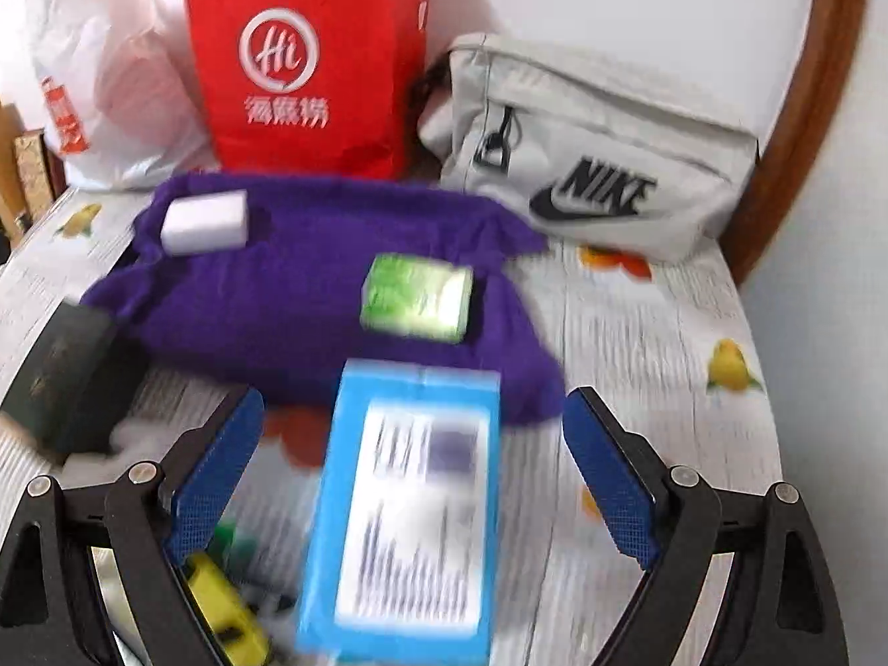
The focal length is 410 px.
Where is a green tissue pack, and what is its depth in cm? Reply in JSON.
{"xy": [410, 295], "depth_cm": 29.4}
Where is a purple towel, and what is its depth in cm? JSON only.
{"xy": [267, 313], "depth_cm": 31.0}
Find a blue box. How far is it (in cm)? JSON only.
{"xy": [403, 543], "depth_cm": 15.9}
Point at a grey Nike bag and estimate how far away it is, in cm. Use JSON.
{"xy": [605, 151], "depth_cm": 32.1}
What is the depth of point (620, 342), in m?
0.314
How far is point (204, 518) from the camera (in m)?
0.068
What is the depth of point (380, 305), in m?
0.295
